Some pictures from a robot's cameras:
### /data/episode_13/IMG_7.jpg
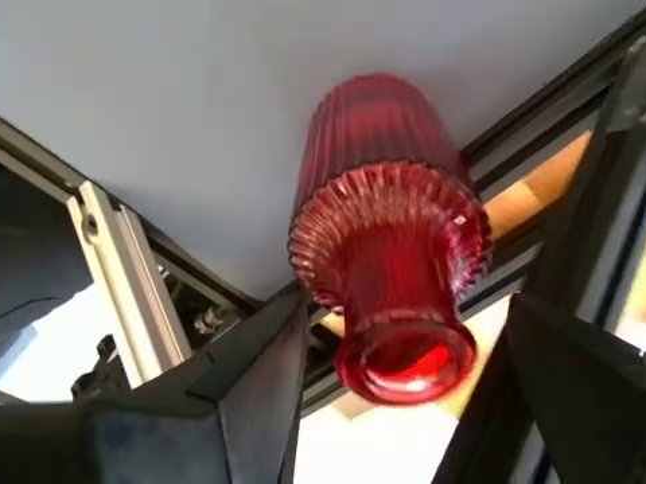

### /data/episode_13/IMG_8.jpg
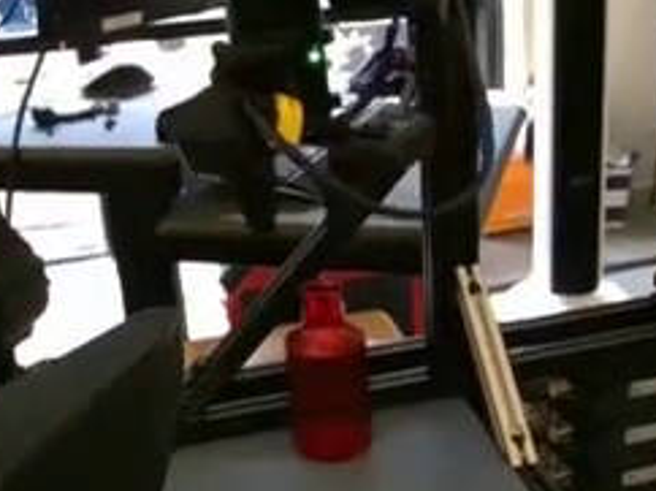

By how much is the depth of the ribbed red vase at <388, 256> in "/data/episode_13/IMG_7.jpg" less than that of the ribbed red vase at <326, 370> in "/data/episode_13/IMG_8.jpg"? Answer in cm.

51.2 cm

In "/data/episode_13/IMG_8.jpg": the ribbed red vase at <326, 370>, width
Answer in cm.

5.6 cm

